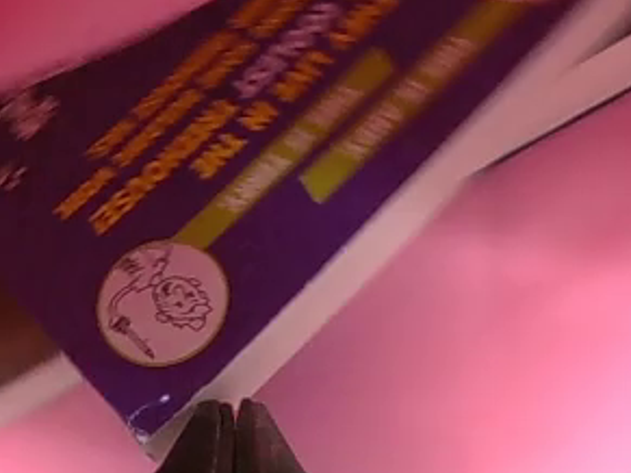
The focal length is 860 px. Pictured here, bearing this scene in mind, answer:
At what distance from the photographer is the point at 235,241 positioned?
149mm

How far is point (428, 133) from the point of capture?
15.2cm

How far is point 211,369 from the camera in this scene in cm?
13.9

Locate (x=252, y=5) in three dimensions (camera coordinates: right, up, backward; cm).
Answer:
(-1.3, 4.5, -17.1)

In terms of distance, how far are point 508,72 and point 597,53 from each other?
0.059 ft

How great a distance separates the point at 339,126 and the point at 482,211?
5.7cm

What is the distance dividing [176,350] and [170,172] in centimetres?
3.5

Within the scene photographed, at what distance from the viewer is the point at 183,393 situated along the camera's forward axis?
0.138 metres

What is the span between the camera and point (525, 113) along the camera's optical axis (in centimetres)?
15.7

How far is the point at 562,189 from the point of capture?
200 millimetres

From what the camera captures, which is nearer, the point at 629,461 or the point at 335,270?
the point at 335,270

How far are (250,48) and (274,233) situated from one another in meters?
0.040

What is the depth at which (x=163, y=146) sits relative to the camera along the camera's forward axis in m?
0.161

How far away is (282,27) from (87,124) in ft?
0.138

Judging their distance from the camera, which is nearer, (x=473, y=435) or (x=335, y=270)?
(x=335, y=270)

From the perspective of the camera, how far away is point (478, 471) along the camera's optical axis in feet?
0.588

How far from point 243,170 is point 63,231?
3.6 cm

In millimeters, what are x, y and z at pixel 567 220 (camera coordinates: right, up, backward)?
(56, 3, -197)

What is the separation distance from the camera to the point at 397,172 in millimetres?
150

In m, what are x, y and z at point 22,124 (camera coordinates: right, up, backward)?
(-0.059, 0.022, -0.169)
